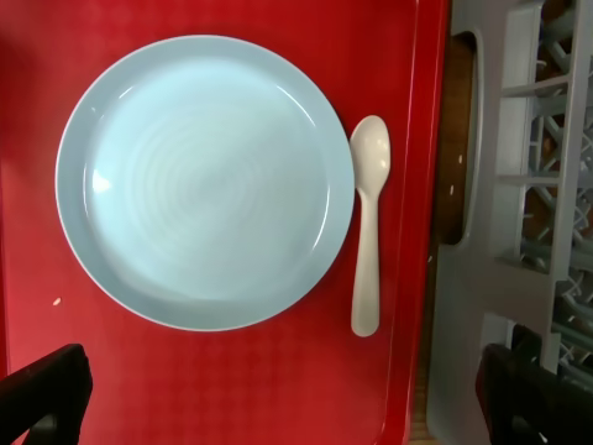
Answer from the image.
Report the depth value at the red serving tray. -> approximately 28.6cm
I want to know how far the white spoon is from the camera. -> approximately 28.5cm
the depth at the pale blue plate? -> approximately 26.8cm
